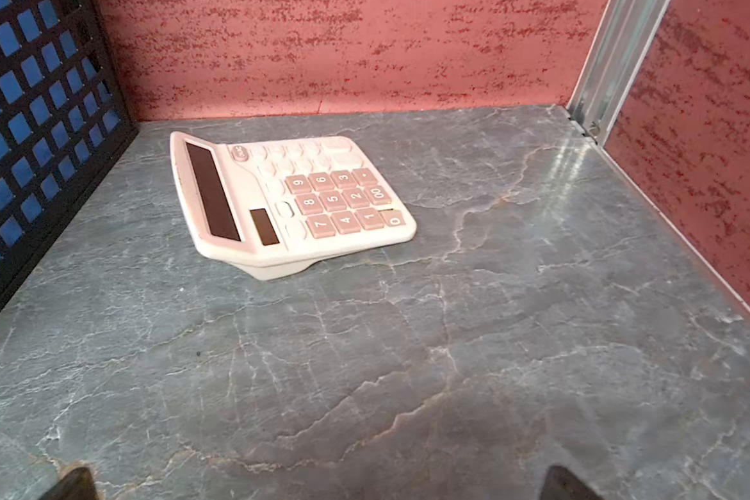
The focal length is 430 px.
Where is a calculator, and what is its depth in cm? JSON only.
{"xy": [288, 203], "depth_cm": 28.3}
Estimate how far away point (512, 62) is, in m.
0.421
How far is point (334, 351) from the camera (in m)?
0.234
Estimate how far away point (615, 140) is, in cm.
43.7
